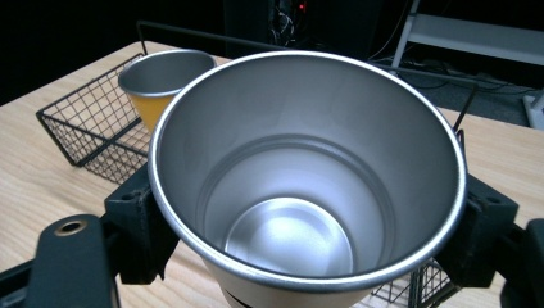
**From this vantage point, how far off is point x=494, y=39? Tell me briefly.**
Estimated at 1.32m.

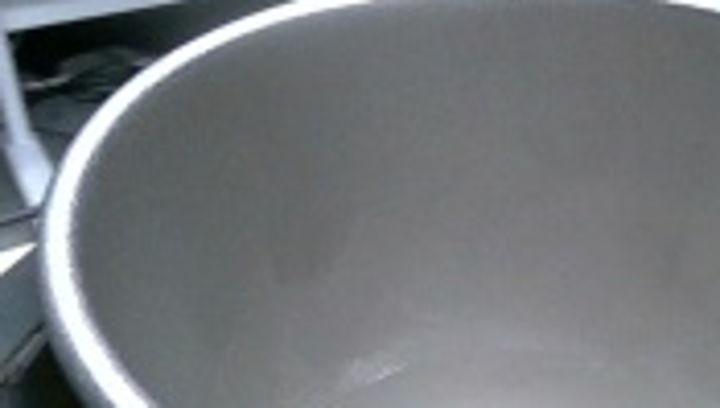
**From this vantage point, how far off is the cup located at x=598, y=352? Tell me briefly.**
Estimated at 0.13m.

